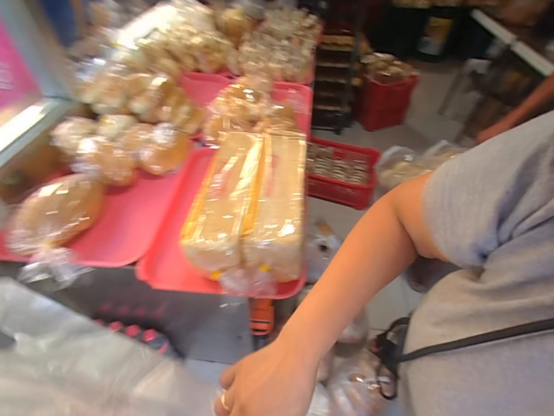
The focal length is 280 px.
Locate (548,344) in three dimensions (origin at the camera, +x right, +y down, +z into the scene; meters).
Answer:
(0.153, 0.077, 0.159)

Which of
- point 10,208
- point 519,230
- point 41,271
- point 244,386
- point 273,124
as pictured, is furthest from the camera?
point 273,124

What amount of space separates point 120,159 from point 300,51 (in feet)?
2.831

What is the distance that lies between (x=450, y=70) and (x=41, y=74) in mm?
2489

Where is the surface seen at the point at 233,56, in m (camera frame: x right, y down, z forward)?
(-0.159, -0.555, 1.032)

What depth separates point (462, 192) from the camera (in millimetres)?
231

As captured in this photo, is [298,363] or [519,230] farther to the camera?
[298,363]

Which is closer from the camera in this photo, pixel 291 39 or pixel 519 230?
pixel 519 230

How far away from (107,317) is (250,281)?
1.898ft

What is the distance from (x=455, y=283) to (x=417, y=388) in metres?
0.103

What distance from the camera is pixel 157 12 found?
1.017 m

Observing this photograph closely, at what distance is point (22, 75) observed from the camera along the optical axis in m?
0.894

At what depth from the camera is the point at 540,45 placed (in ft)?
4.624

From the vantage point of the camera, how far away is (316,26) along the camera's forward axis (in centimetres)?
136.6

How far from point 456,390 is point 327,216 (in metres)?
1.401

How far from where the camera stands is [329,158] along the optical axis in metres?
1.699

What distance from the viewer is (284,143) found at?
2.043ft

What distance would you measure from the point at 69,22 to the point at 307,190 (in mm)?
1192

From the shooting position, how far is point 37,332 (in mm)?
339

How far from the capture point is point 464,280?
0.771ft

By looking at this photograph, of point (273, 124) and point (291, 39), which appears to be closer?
point (273, 124)

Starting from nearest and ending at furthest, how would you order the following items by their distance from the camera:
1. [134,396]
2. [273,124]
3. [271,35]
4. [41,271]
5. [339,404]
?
1. [134,396]
2. [41,271]
3. [273,124]
4. [339,404]
5. [271,35]

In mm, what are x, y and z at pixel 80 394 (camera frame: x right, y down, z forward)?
(-211, 200, 303)
